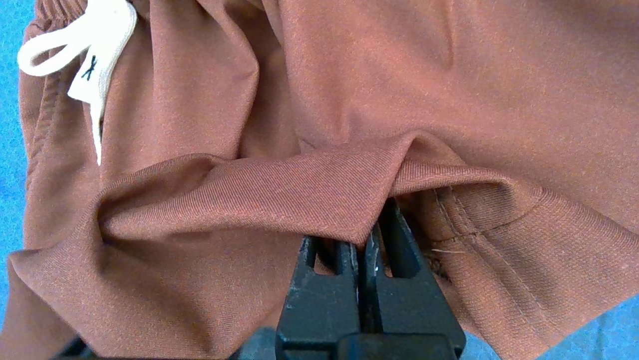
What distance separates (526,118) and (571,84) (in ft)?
0.068

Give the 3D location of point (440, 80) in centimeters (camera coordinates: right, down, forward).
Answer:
(4.8, -4.0, 12.9)

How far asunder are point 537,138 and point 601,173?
26mm

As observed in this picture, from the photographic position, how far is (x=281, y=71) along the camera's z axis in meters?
0.146

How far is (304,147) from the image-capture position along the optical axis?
0.137 meters

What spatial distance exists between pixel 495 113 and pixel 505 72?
16 millimetres

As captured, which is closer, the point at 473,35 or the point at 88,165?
the point at 473,35

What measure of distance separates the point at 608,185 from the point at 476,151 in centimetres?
5.0

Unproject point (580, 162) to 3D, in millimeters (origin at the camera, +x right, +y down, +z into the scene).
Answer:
(99, -7, 121)

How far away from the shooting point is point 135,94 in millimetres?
160

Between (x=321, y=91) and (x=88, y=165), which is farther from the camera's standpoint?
(x=88, y=165)

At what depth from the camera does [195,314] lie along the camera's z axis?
0.130 metres

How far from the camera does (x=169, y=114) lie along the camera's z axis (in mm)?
142

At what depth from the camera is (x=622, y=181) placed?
120 millimetres

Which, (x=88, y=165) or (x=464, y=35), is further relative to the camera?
(x=88, y=165)

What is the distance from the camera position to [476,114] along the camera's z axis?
0.414ft

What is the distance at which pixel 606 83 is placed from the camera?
121 mm
